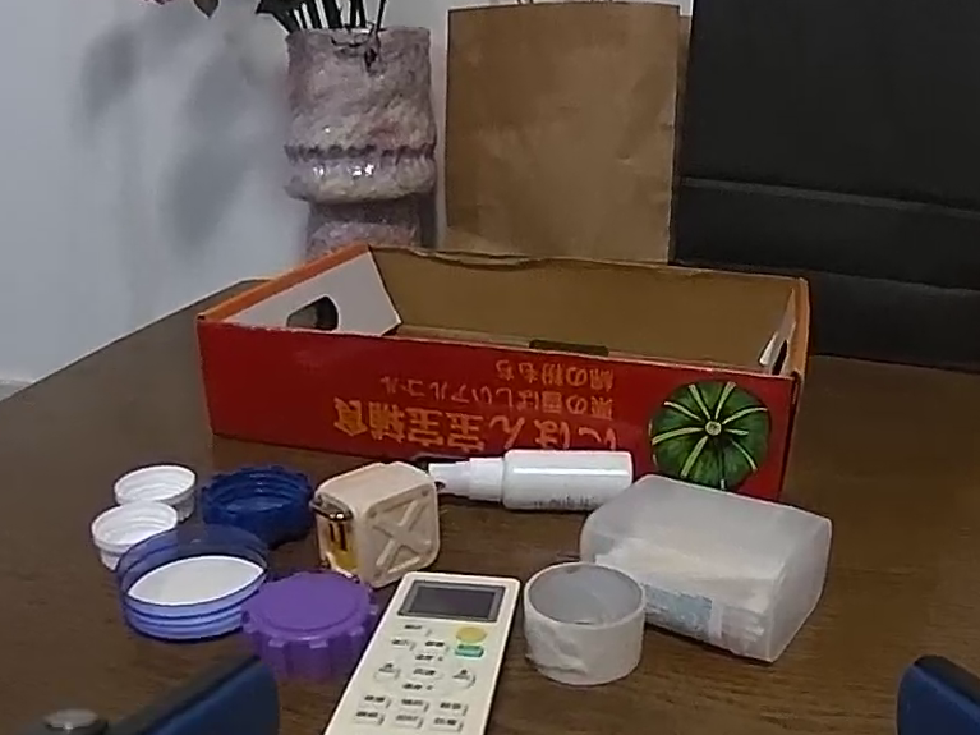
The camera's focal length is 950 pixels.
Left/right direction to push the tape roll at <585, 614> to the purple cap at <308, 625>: left.
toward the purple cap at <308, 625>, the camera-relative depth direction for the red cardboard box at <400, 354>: closer
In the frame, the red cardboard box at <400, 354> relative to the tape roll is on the left.
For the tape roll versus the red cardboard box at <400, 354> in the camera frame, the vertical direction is down.
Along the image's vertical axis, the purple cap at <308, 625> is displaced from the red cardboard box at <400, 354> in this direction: down.
